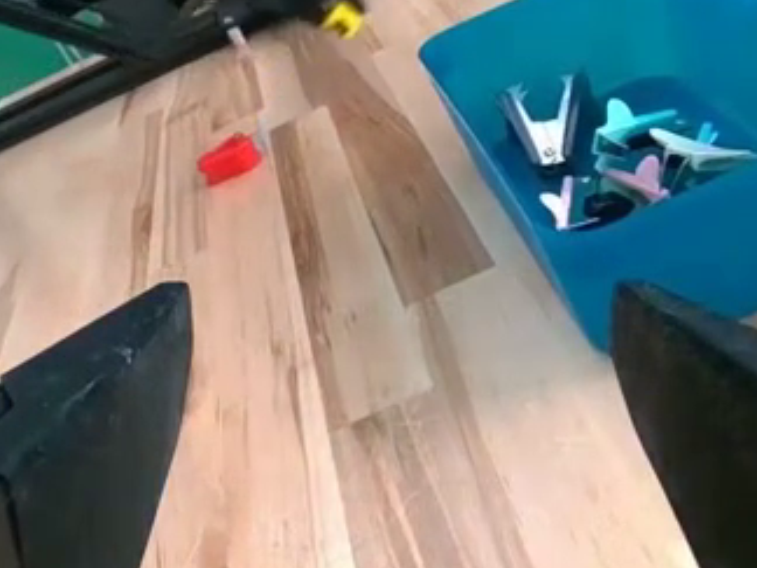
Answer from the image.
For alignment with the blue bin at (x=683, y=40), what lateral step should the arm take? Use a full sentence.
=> Relative to the jaws, the side-to-side position of the blue bin at (x=683, y=40) is 15.4 centimetres right.
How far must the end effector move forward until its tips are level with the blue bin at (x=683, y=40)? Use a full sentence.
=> The gripper's remaining advance to be level with the blue bin at (x=683, y=40) is 27.0 centimetres.
